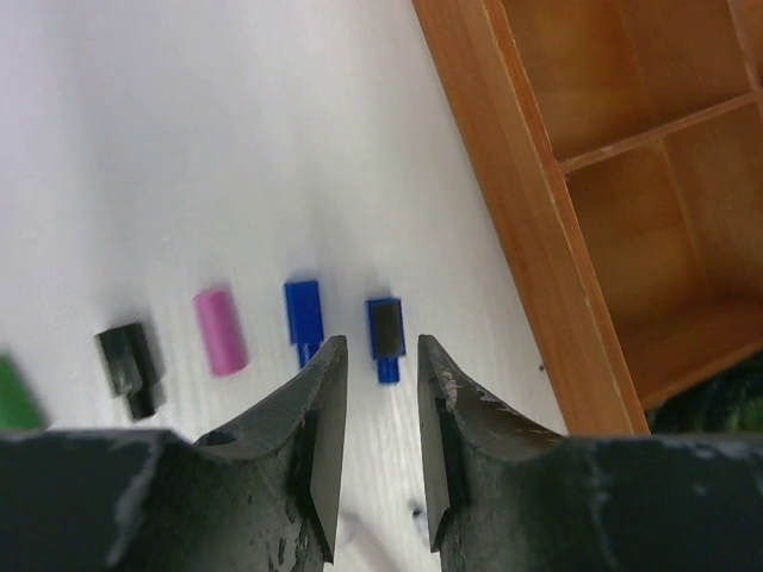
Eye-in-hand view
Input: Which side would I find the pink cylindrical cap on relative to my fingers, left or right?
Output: left
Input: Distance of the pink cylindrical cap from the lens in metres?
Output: 0.167 metres
